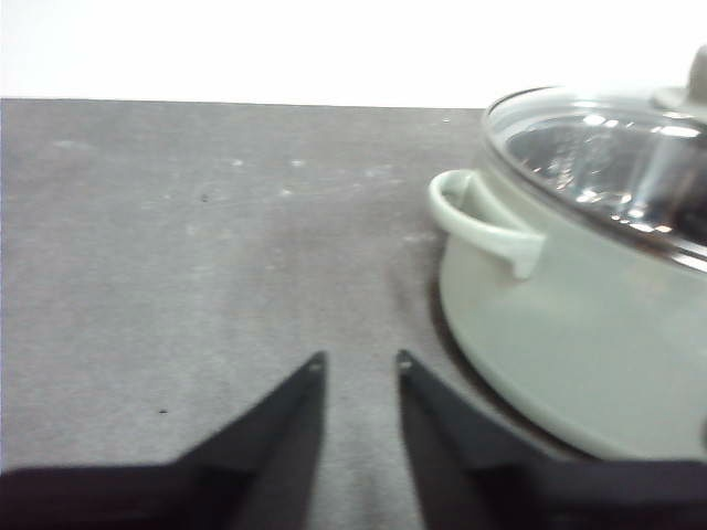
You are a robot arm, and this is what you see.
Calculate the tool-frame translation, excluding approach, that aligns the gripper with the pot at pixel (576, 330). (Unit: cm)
Right: 9.7 centimeters, then down: 3.6 centimeters

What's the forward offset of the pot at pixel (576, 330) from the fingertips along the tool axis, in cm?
Approximately 8.9 centimeters

